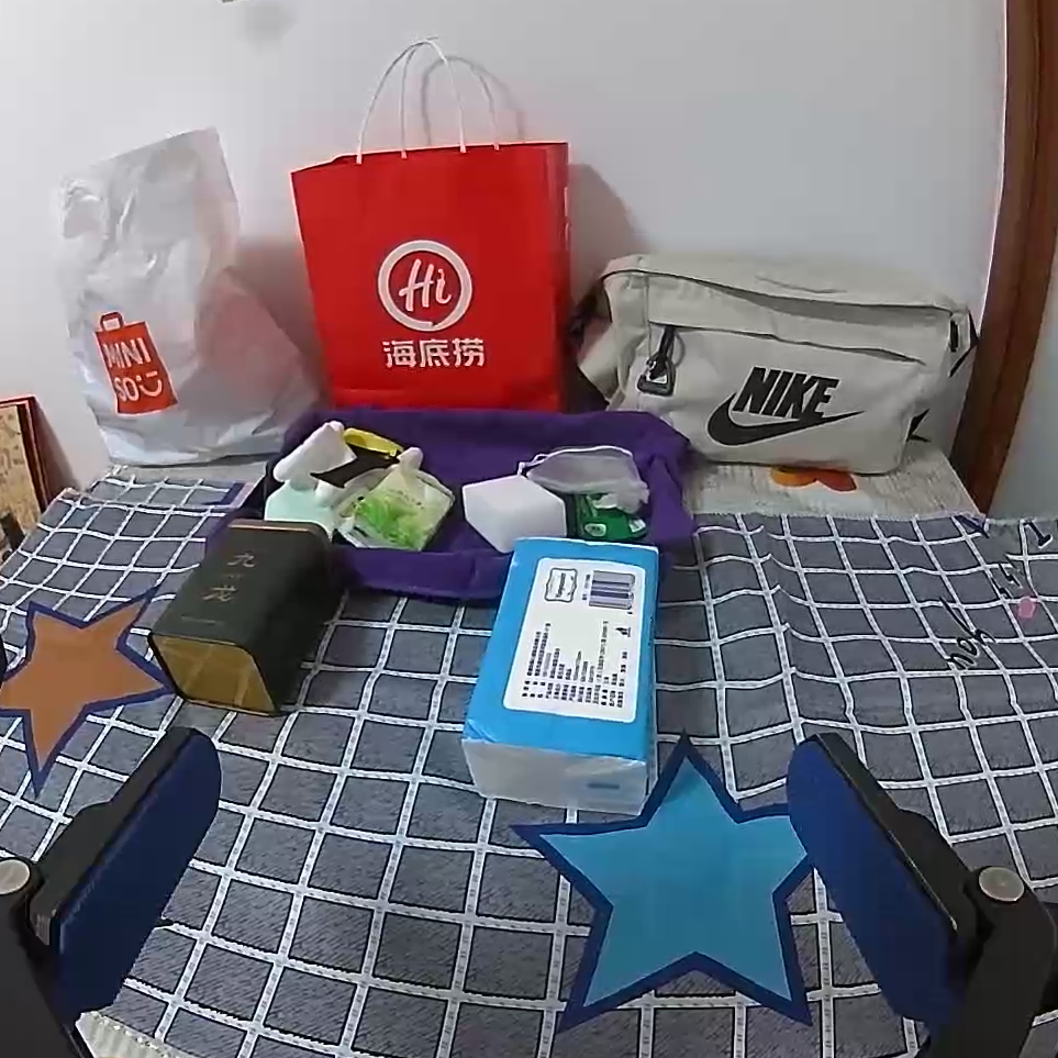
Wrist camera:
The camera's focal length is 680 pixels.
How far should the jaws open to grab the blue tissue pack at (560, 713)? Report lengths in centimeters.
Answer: I'd say 8.8 centimeters.
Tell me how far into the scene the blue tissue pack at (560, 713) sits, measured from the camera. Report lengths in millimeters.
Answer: I'd estimate 316 millimeters.
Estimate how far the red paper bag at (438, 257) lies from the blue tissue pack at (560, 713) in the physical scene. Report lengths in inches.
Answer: Somewhere around 16.1 inches.
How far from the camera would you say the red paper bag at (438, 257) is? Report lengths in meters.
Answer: It's 0.547 meters away.
